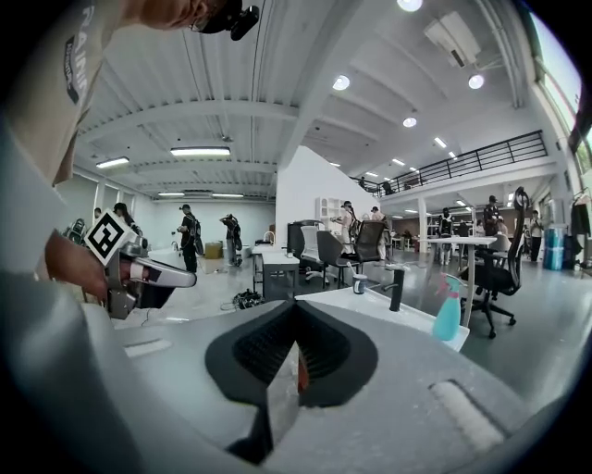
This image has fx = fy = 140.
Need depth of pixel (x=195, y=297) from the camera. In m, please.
1.94

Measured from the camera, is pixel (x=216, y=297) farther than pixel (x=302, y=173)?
No

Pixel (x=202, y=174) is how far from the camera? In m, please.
3.48

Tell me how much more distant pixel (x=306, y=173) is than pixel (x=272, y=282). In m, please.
2.07

